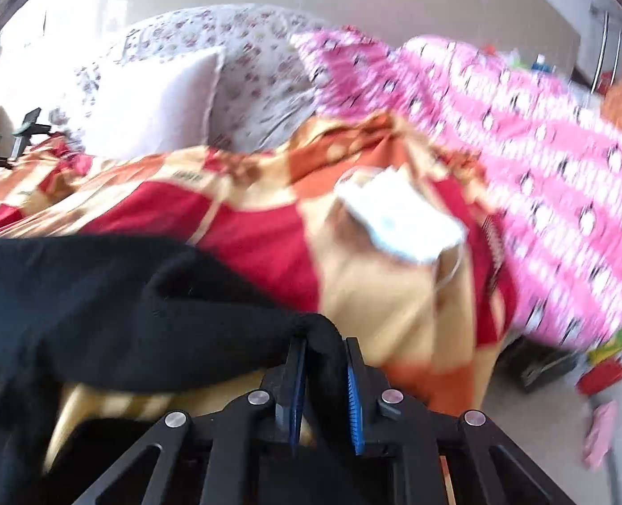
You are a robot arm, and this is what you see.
### Can you tell how far the surface at (343,377) is from the camera?
1. 93 mm
2. 58 mm
3. 37 mm
1.

### Can you tell how far the surface at (408,376) is from the camera?
1. 61 mm
2. 101 mm
3. 168 mm
3.

### Can you tell how far the surface at (462,169) is from the camera?
1. 562 mm
2. 902 mm
1.

### Can you tell how far the surface at (209,419) is from the camera?
1. 193 mm
2. 63 mm
3. 337 mm
4. 110 mm
2.

### Can you tell how far the surface at (327,112) is from the camera?
1. 320 mm
2. 661 mm
2.

### Can you tell how far the surface at (105,386) is from the camera?
1. 99 mm
2. 385 mm
3. 760 mm
4. 195 mm
1.

### Determine the distance from the surface at (105,386) to the surface at (343,377).
1. 120 mm
2. 56 mm
3. 26 mm
1.

### How far away does the surface at (365,371) sit from the point where this was shot?
1. 81 mm
2. 40 mm
1.

